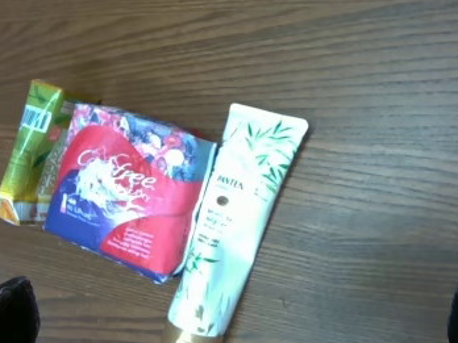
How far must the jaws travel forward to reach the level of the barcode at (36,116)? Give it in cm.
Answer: 29
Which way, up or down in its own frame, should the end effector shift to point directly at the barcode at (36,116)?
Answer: down
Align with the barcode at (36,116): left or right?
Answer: left
